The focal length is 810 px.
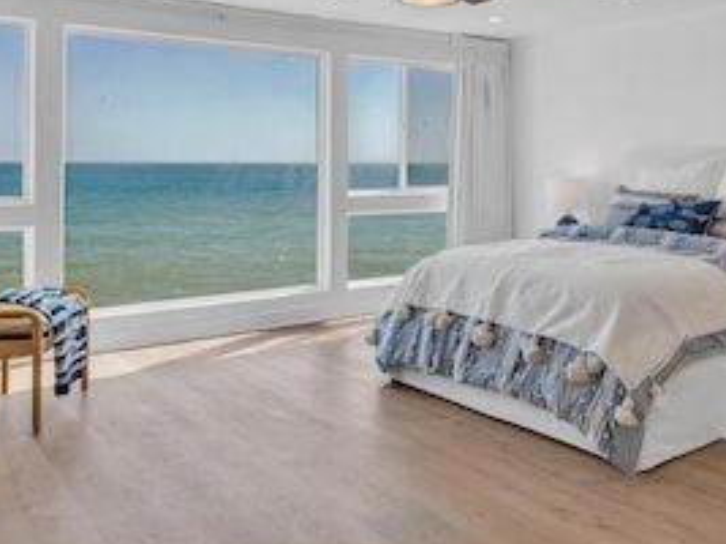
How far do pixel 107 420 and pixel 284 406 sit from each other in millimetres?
822

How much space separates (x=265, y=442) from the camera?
12.8ft

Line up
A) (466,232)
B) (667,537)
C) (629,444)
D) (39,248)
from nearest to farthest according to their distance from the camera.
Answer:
(667,537) → (629,444) → (39,248) → (466,232)

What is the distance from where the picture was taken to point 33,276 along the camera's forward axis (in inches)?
214

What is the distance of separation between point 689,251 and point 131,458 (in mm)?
2874

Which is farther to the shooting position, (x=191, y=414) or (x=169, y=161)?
(x=169, y=161)

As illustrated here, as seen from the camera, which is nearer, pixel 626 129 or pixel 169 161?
pixel 626 129

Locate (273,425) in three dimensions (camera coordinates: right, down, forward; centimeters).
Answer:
(-39, 70, 411)

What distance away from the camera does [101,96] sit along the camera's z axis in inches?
502

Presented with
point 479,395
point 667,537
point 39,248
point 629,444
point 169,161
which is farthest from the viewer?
point 169,161

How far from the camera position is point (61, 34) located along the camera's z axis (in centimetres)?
523

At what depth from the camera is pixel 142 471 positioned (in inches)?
142

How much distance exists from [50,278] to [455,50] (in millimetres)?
3509

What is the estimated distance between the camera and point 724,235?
4.44 metres

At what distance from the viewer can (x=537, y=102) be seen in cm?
680

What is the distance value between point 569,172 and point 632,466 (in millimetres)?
3642

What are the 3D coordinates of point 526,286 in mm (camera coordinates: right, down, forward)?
(809, 67, 3936)

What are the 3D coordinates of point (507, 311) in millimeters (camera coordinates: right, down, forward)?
(723, 185, 3994)

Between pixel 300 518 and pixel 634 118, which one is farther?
pixel 634 118

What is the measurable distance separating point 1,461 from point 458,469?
189 centimetres

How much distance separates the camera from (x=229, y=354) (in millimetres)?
5469

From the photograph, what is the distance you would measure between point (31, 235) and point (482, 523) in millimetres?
3547

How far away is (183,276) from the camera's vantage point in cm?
1285
